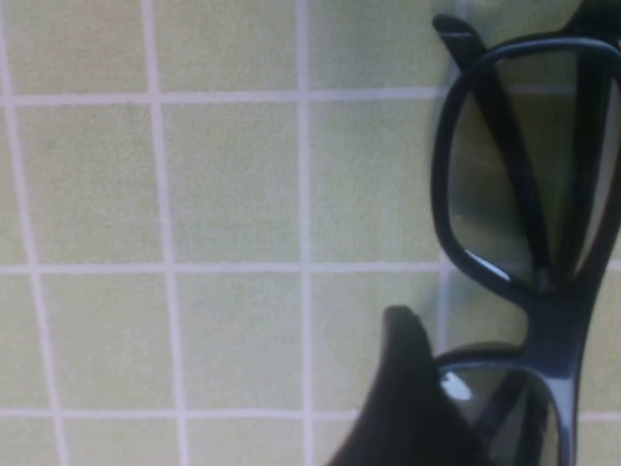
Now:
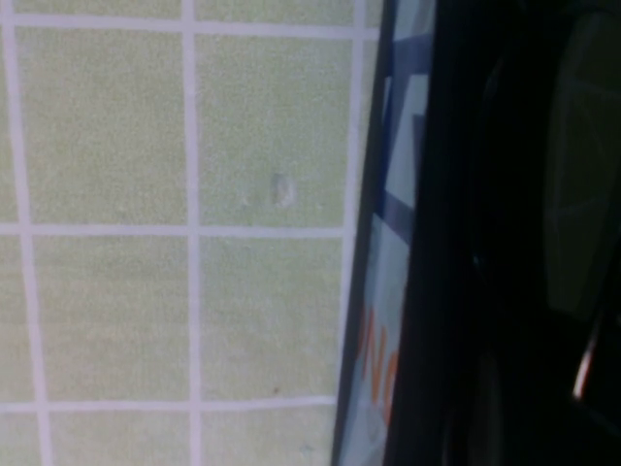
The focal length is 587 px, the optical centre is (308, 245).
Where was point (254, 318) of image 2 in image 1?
out of view
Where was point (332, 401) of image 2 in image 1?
out of view
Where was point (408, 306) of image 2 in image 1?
moved
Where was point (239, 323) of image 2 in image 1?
out of view
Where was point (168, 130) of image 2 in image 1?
out of view
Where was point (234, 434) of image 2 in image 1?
out of view
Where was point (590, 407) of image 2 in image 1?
on the gripper
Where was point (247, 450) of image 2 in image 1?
out of view
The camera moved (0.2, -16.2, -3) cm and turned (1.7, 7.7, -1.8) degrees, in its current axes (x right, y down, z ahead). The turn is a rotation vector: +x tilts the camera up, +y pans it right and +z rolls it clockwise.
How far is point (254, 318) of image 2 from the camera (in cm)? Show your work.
Match in image 1: out of view, so can't triangulate
Estimated depth ≈ 14.7 cm
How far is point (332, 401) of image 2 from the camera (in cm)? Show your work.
Match in image 1: out of view, so can't triangulate
Estimated depth ≈ 15.6 cm
